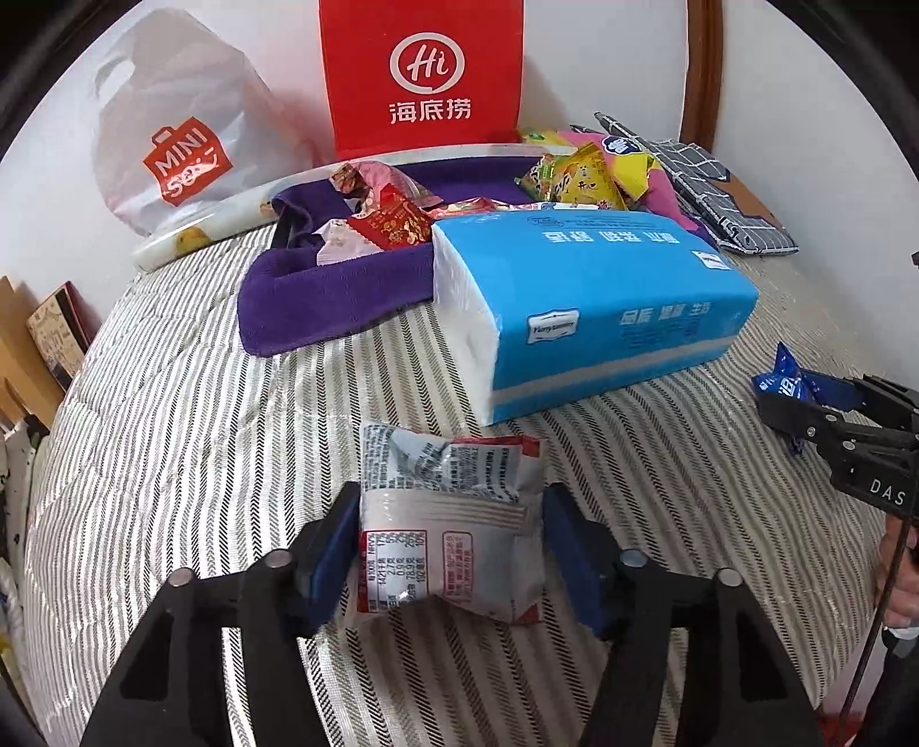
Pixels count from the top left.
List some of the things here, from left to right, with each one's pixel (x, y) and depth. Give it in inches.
1. purple towel: [286, 301], 6.3 in
2. red snack packet: [397, 222], 7.9 in
3. red snack packet: [477, 205], 8.6 in
4. blue tissue pack: [536, 310], 4.1 in
5. yellow snack packet: [583, 176], 7.6 in

